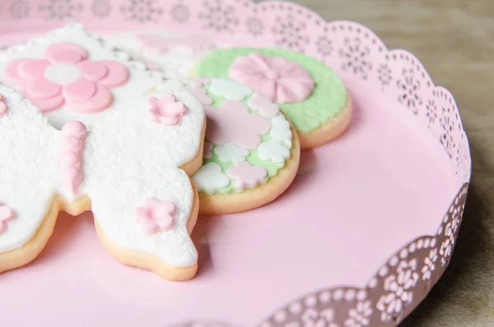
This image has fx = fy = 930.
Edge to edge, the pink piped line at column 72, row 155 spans 7 millimetres.
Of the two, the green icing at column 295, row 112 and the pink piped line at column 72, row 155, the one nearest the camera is the pink piped line.
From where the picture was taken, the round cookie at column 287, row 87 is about 363 millimetres away.
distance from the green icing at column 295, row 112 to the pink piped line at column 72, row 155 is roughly 94 millimetres
